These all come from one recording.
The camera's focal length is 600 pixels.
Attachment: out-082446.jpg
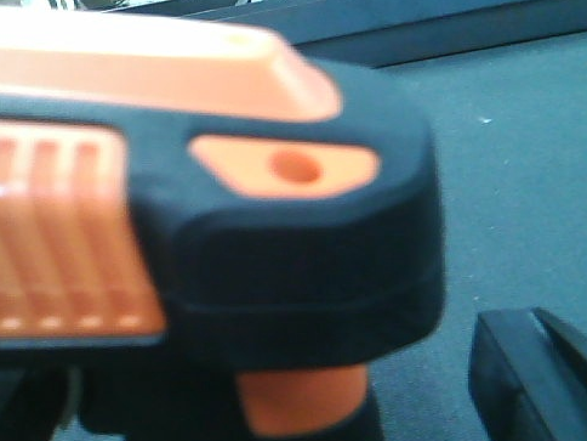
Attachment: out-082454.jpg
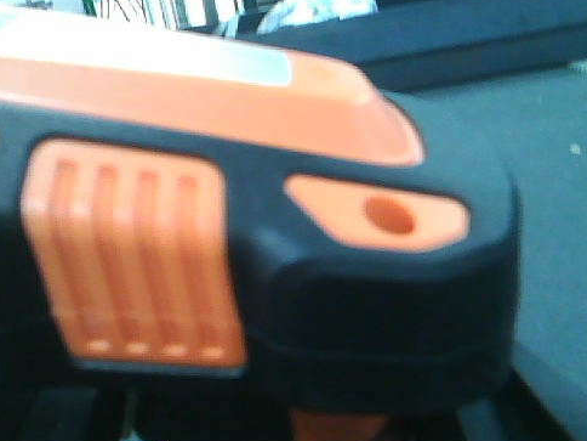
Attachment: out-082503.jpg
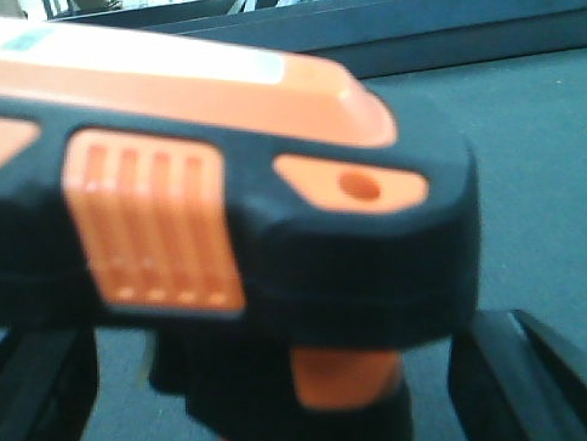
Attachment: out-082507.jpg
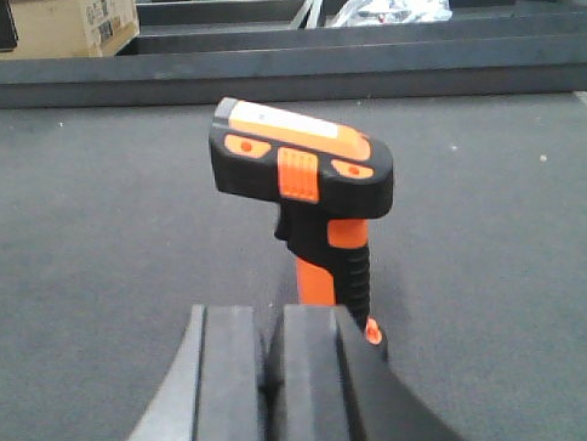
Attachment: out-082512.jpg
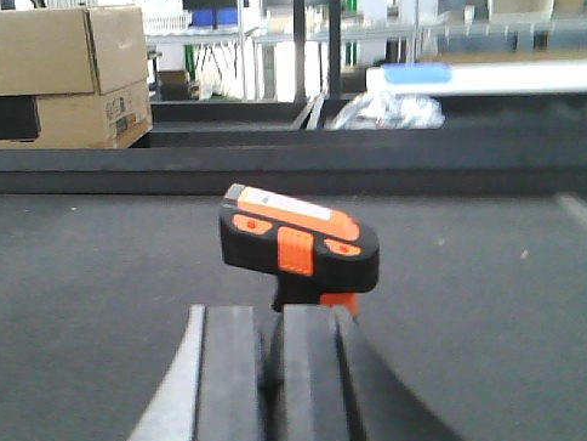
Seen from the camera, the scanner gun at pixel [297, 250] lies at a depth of 374 millimetres.
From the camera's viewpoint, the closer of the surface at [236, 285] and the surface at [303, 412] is the surface at [303, 412].
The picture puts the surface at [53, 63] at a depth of 956 millimetres.
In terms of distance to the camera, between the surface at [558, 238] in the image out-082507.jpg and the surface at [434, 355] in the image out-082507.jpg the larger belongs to the surface at [558, 238] in the image out-082507.jpg.
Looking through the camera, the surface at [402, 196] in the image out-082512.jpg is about 942 millimetres away.
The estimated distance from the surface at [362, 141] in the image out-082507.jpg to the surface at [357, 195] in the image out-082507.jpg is 36 millimetres.
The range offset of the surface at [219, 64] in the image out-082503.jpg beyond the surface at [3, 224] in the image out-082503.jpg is 24 millimetres.
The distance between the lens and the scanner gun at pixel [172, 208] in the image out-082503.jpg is 67 millimetres.
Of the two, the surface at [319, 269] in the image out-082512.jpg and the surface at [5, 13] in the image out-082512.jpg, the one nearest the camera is the surface at [319, 269] in the image out-082512.jpg.
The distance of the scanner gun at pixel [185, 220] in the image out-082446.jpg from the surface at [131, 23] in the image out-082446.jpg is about 34 millimetres.
